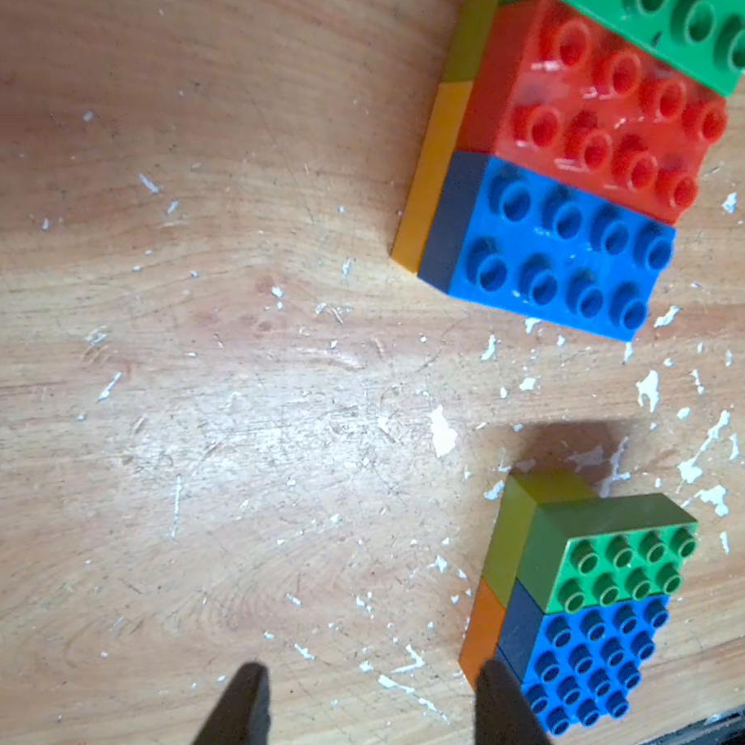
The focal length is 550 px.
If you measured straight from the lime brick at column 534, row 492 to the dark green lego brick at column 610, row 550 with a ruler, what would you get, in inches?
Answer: Roughly 1.3 inches
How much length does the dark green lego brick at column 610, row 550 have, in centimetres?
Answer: Roughly 6.9 centimetres
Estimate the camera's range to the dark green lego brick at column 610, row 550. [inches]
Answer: Roughly 7.7 inches
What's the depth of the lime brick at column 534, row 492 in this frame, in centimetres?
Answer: Roughly 21.2 centimetres
